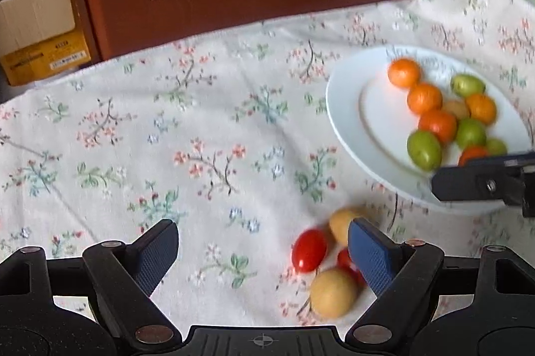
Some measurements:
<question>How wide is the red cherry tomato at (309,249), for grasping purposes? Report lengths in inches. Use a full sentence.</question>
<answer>The red cherry tomato at (309,249) is roughly 0.8 in across.</answer>
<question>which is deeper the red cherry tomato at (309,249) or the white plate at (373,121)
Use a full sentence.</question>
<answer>For the red cherry tomato at (309,249) versus the white plate at (373,121), the deeper object is the white plate.</answer>
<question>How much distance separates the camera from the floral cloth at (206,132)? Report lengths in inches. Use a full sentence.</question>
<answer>In camera coordinates, the floral cloth at (206,132) has a depth of 11.7 in.</answer>
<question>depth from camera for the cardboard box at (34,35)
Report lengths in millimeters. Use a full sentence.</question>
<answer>Seen from the camera, the cardboard box at (34,35) lies at a depth of 389 mm.</answer>
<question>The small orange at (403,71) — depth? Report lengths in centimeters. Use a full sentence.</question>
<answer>Relative to the camera, the small orange at (403,71) sits at a depth of 32.6 cm.</answer>
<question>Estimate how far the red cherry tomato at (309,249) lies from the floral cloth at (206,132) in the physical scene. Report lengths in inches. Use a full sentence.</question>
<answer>Taking depth into account, the floral cloth at (206,132) and the red cherry tomato at (309,249) are 5.1 in apart.</answer>
